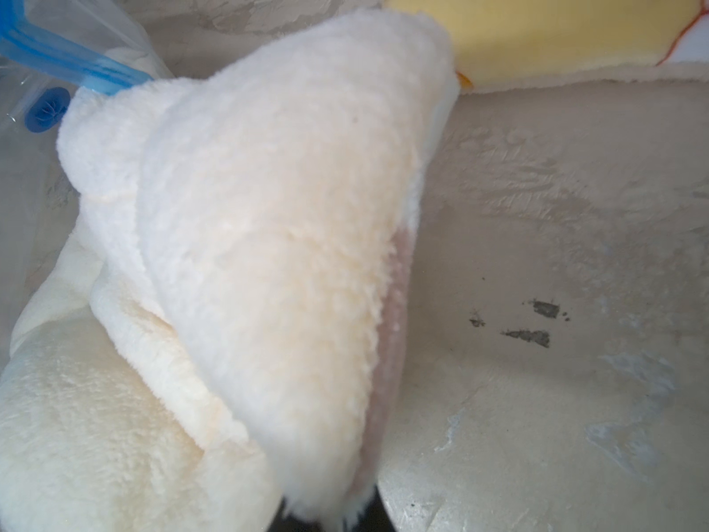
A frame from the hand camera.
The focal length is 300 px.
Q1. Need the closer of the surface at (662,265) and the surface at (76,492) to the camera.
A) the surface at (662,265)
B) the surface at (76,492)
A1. B

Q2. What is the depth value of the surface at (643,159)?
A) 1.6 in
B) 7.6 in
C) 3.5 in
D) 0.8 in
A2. B

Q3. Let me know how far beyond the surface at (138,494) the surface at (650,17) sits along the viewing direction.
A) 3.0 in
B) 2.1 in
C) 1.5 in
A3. A

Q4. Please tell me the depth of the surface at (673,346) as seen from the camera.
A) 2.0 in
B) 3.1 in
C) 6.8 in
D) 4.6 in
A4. C

